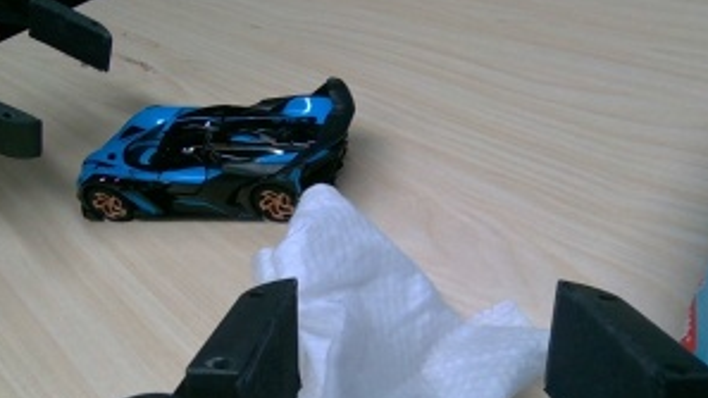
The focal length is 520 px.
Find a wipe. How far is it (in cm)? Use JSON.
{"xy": [477, 358], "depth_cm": 16.1}
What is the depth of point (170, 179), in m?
0.235
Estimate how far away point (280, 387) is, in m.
0.084
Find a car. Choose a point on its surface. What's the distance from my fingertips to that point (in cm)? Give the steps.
Where the fingertips would meet: pixel (414, 308), depth ≈ 11.2 cm
Car: pixel (220, 163), depth ≈ 23.2 cm
Forward = object depth − fingertip depth = 23.2 − 11.2 = 12.0 cm
Right of the fingertips ≈ -7.7 cm
Down from the fingertips ≈ -5.8 cm
Distance = √(forward² + right² + down²) = √(12.0² + (-7.7)² + (-5.8)²) = 15.4 cm
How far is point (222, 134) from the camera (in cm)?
24.1
